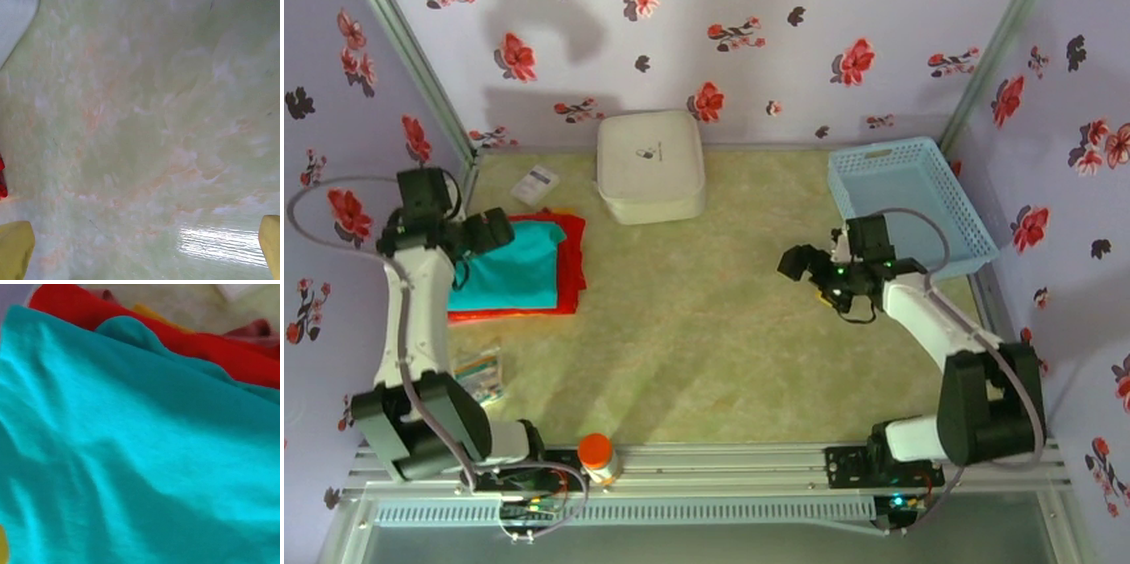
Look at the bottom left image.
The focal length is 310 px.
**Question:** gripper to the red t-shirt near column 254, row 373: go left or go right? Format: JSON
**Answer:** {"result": "right"}

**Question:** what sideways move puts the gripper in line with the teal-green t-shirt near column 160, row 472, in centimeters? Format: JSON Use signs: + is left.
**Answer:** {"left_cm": -0.2}

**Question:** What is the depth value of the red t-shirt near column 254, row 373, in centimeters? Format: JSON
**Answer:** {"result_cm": 19.2}

